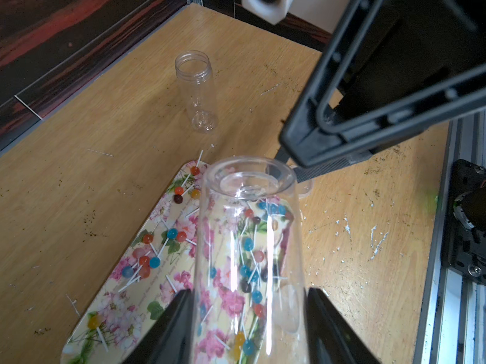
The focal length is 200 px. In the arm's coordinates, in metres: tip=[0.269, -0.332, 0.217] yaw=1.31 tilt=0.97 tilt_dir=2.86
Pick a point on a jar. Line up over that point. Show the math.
Jar: at (191, 63)
Where the gripper would land: (246, 300)
Gap right in the image ≈ -0.079 m
Gap up in the image ≈ 0.293 m
Image right, in the arm's axes = (cos(yaw), sin(yaw)) = (cos(1.31), sin(1.31)) = (0.258, 0.966)
Image up, in the arm's axes = (-sin(yaw), cos(yaw)) = (-0.966, 0.258)
Move = gap right · image right + gap up · image up = -0.079 · (0.258, 0.966) + 0.293 · (-0.966, 0.258) = (-0.303, -0.001) m
Goal = tip + move = (0.269, -0.332) + (-0.303, -0.001) = (-0.034, -0.333) m
Distance to move = √((-0.303)² + (-0.001)²) = 0.303 m
Lined up before moving (within 0.02 m)? 0.303 ≥ 0.02, so no
